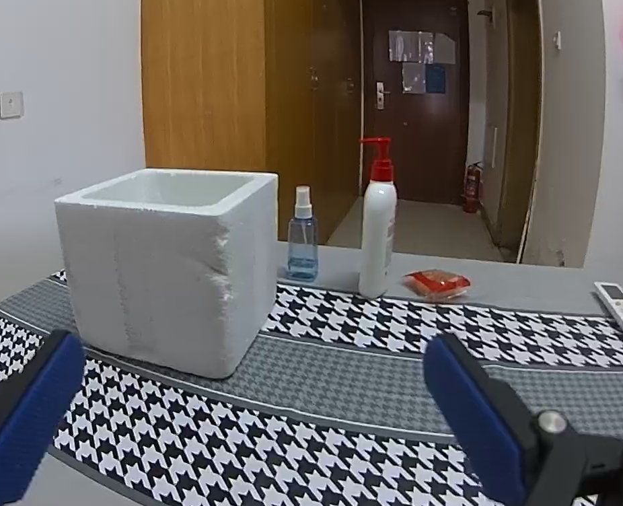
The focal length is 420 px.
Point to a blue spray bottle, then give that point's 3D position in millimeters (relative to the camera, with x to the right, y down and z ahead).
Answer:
[303, 239], at (-11, -19, 560)

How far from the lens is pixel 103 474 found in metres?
0.24

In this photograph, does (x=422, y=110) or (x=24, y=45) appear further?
(x=422, y=110)

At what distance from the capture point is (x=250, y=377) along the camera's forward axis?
1.221 ft

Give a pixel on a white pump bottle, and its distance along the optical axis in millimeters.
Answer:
(377,229), 495 millimeters

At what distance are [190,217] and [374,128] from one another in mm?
3797

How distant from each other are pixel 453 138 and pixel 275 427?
3842mm

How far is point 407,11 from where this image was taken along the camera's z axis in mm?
3359

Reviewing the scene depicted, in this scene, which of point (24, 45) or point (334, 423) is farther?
point (24, 45)

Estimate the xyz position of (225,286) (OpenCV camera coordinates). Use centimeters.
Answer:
(-6.9, 2.8, 33.0)

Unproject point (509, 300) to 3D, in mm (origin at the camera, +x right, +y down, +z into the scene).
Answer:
(271, 68, 515)

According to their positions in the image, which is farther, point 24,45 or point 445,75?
point 445,75

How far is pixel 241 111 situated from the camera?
1537 mm

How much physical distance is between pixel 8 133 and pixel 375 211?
1176 mm

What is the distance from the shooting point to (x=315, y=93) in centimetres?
220.2

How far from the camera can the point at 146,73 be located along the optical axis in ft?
5.16

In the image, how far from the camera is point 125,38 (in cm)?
142.1

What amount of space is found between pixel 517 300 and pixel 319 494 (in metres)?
0.39

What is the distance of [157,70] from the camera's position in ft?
5.11
